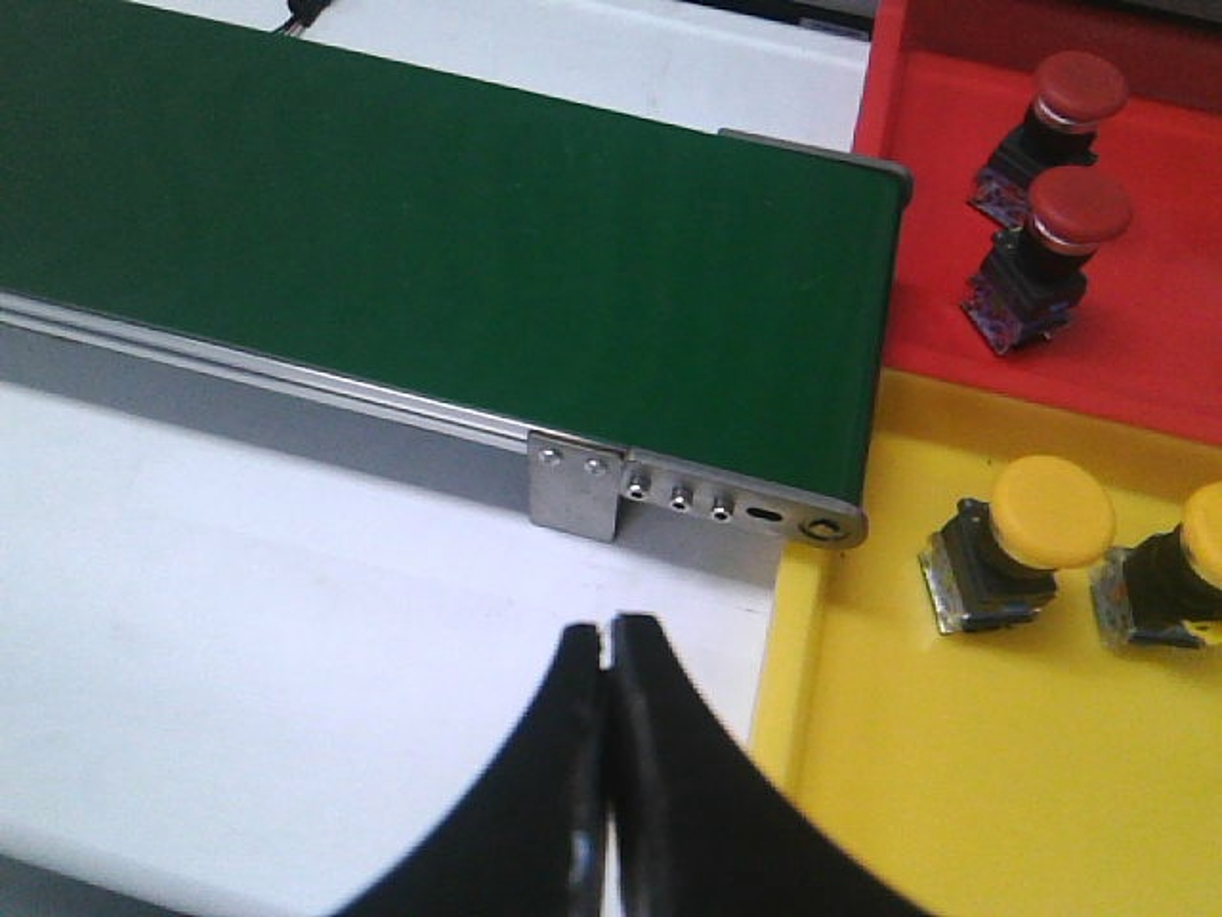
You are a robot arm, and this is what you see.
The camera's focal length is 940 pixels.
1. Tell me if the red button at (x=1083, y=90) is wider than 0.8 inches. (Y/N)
Y
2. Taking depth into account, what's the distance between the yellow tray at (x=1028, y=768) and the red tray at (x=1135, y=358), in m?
0.189 metres
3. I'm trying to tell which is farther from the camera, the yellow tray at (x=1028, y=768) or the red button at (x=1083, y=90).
the red button
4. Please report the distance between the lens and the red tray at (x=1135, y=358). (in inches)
16.0 inches
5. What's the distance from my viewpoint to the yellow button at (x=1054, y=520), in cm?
28.6 centimetres
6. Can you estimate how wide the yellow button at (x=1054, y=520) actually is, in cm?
3.6 centimetres
